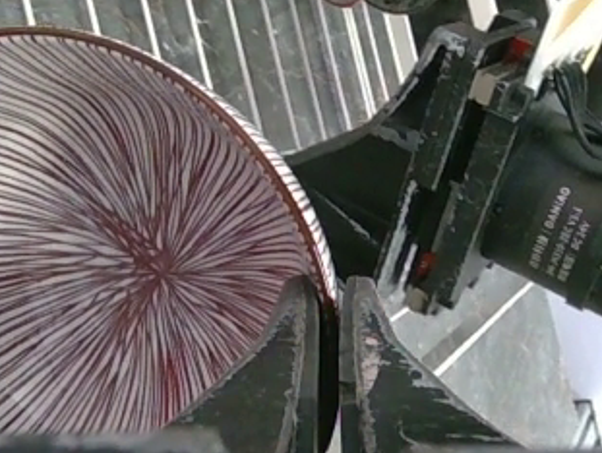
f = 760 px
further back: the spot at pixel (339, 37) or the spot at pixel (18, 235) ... the spot at pixel (339, 37)
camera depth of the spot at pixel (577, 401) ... 830 mm
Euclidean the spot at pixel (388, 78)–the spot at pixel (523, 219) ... 323 mm
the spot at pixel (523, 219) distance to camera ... 235 mm
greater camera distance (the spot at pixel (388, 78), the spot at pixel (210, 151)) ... the spot at pixel (388, 78)
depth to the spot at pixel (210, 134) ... 149 mm
